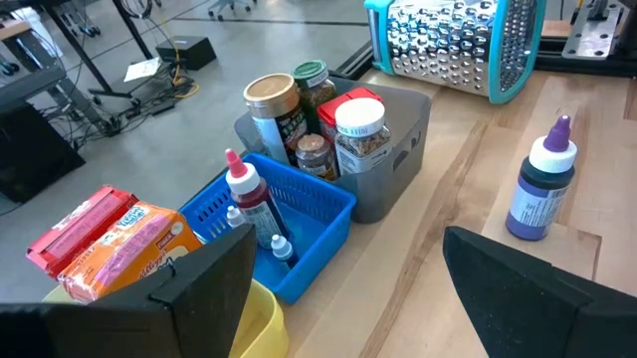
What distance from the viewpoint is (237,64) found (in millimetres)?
2888

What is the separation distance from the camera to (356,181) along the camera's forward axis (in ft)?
0.966

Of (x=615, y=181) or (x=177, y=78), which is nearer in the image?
(x=615, y=181)

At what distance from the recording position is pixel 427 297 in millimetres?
270

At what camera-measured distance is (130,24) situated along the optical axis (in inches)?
108.33

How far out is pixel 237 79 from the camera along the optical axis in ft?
8.744

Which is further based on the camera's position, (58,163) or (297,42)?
(297,42)

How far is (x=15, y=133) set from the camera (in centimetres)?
188.2

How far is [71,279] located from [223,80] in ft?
9.037

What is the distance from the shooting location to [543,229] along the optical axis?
0.898 ft

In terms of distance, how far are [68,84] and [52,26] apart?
1.009 m

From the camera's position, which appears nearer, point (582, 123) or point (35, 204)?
point (582, 123)

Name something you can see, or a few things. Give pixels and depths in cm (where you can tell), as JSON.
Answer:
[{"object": "yellow tray", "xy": [265, 318]}, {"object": "grey tray", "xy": [399, 149], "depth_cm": 30.1}, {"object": "orange snack box", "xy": [120, 244], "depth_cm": 20.8}, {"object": "purple dropper bottle", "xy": [543, 179], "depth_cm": 23.7}, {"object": "blue tray", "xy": [310, 215], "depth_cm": 35.4}]

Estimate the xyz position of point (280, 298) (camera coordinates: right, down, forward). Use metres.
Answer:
(-0.035, 0.098, 0.270)

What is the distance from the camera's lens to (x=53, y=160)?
207.0cm

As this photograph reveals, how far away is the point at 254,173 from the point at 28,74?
2706mm

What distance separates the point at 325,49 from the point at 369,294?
271.2 centimetres

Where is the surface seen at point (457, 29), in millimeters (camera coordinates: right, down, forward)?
(166, -186, 390)
